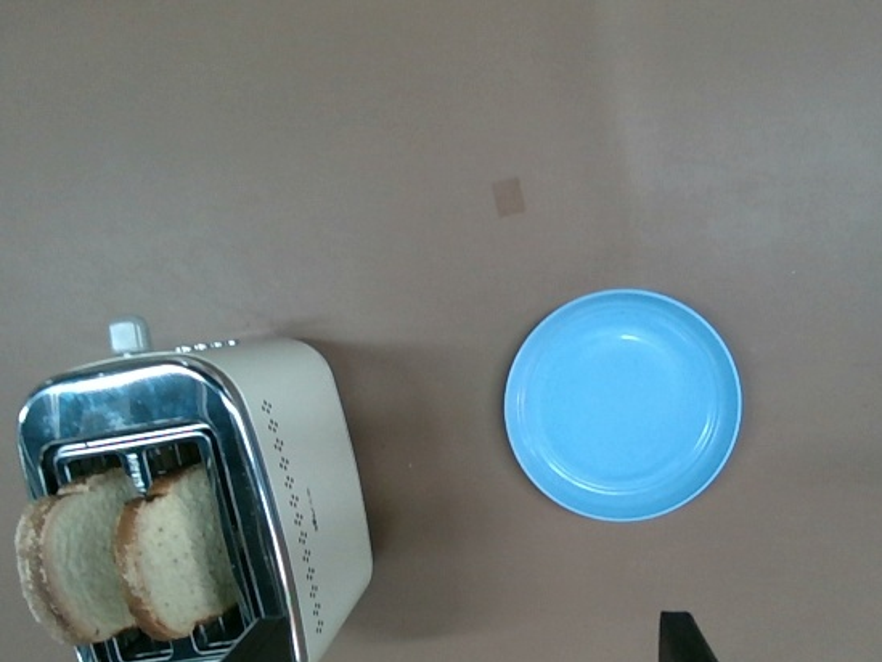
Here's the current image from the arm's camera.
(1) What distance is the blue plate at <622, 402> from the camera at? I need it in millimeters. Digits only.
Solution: 538
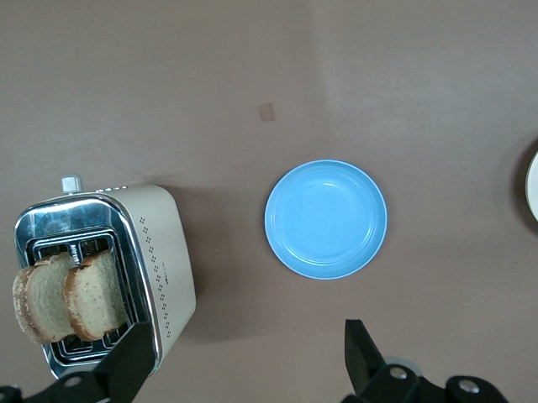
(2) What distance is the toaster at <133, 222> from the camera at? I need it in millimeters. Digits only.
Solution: 394
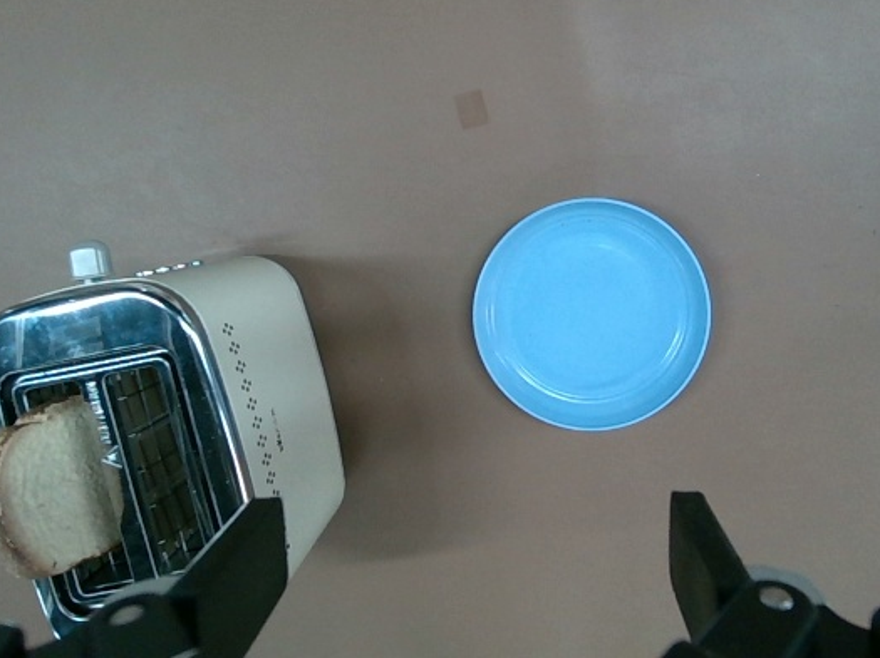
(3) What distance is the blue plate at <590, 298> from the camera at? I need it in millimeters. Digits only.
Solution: 558
